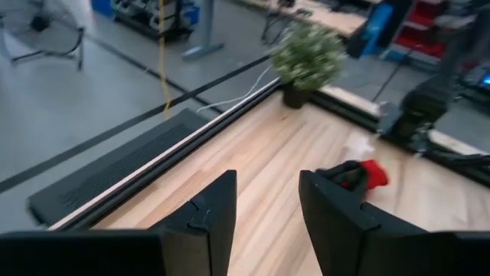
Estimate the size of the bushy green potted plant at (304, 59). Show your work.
Real size: about 16.4 cm
Endpoints: (281, 79), (335, 33)
Size in pixels = sqrt((335 - 281)^2 + (79 - 33)^2) = 71 px
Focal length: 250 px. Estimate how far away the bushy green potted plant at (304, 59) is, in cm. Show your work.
Depth = focal length * real size / size in pixels = 250 * 16.4 / 71 = 57.7 cm
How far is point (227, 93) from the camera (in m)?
2.329
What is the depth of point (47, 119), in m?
1.664
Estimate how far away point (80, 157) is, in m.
1.482
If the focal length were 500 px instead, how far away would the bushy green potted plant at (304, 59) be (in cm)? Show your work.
Depth = focal length * real size / size in pixels = 500 * 16.4 / 71 = 115.5 cm
